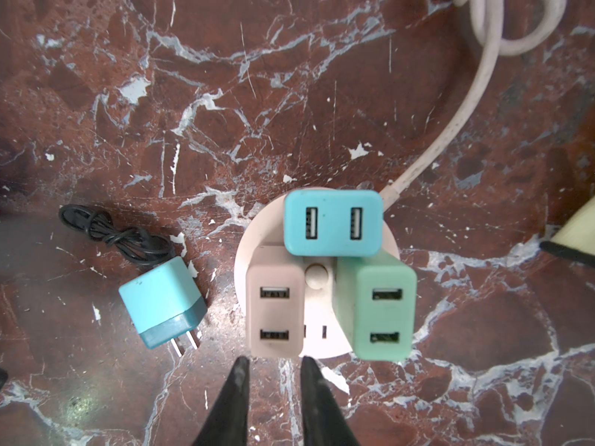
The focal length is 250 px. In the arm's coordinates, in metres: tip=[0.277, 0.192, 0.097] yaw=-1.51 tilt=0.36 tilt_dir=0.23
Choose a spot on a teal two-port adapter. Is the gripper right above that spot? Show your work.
Teal two-port adapter: pixel (331, 220)
Going straight down, the gripper lands at: (276, 343)
Error right in the image ≈ 0.022 m
Error up in the image ≈ 0.052 m
Image right, in the arm's axes = (cos(yaw), sin(yaw)) = (cos(-1.51), sin(-1.51)) = (0.061, -0.998)
Image up, in the arm's axes = (-sin(yaw), cos(yaw)) = (0.998, 0.061)
Move = error right × image right + error up × image up = 0.022 × (0.061, -0.998) + 0.052 × (0.998, 0.061) = (0.053, -0.019) m
New position = tip + move = (0.277, 0.192) + (0.053, -0.019) = (0.330, 0.173) m
Length of the move = √(0.053² + (-0.019)²) = 0.056 m
Lined up (within 0.02 m)? 0.056 ≥ 0.02, so no
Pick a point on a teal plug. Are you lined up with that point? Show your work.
Teal plug: pixel (166, 305)
Going straight down, the gripper lands at: (276, 343)
Error right in the image ≈ -0.073 m
Error up in the image ≈ -0.006 m (measured parallel to the ground, though from here the point appears above the landing spot)
Image right, in the arm's axes = (cos(yaw), sin(yaw)) = (cos(-1.51), sin(-1.51)) = (0.061, -0.998)
Image up, in the arm's axes = (-sin(yaw), cos(yaw)) = (0.998, 0.061)
Move = error right × image right + error up × image up = -0.073 × (0.061, -0.998) + (-0.006) × (0.998, 0.061) = (-0.010, 0.072) m
New position = tip + move = (0.277, 0.192) + (-0.010, 0.072) = (0.267, 0.264) m
Length of the move = √((-0.010)² + 0.072²) = 0.073 m
Lined up (within 0.02 m)? 0.073 ≥ 0.02, so no
